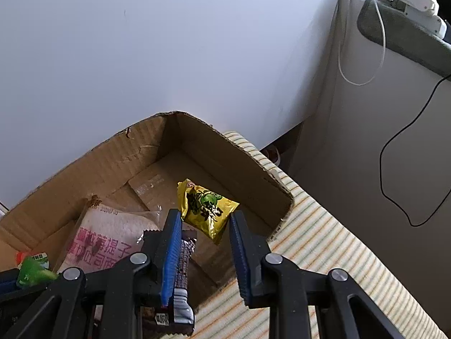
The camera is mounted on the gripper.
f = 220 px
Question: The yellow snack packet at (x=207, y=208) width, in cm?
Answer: 2.2 cm

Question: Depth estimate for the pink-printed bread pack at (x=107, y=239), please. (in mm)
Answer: 158 mm

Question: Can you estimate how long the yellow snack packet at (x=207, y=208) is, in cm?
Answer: 3.1 cm

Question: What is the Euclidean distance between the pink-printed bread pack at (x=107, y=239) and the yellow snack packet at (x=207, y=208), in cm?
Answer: 9.6 cm

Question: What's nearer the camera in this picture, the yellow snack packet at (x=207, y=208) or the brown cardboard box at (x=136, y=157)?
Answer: The yellow snack packet

